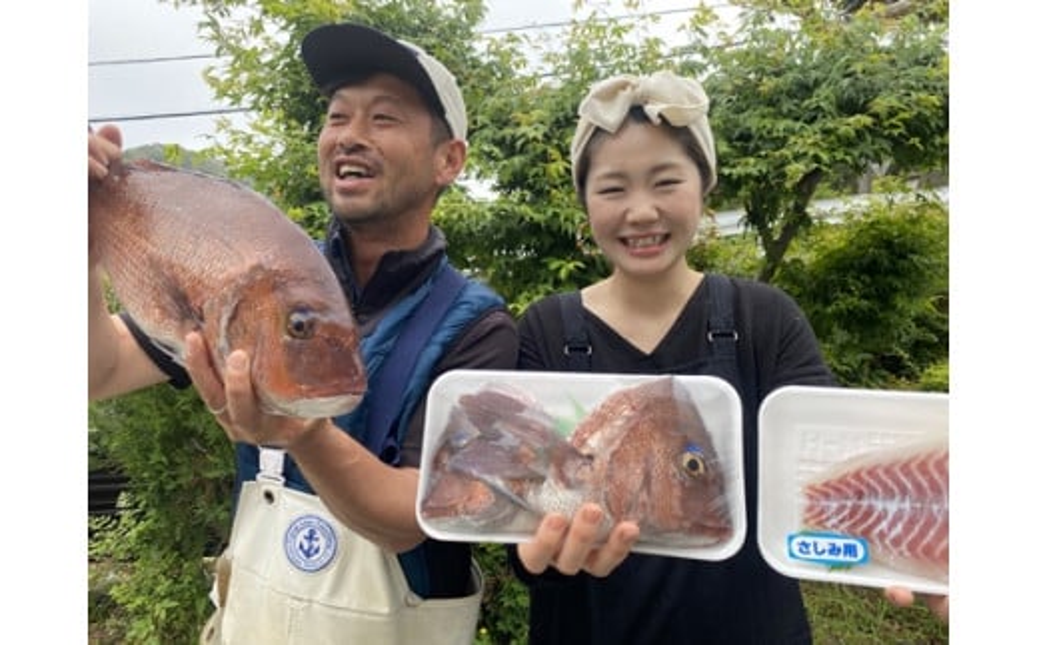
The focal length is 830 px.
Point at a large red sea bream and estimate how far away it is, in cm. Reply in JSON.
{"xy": [228, 282], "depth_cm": 83.8}
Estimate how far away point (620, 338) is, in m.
1.052
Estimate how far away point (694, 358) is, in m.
1.027
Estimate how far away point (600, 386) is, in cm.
89.1
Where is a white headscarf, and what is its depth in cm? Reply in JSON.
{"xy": [654, 104], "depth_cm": 101.1}
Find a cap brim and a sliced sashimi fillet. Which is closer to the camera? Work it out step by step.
Cap brim: at (362, 58), depth ~ 102.8 cm
Sliced sashimi fillet: at (890, 506), depth ~ 88.0 cm
Depths: 88.0 < 102.8
Closer to the camera: sliced sashimi fillet
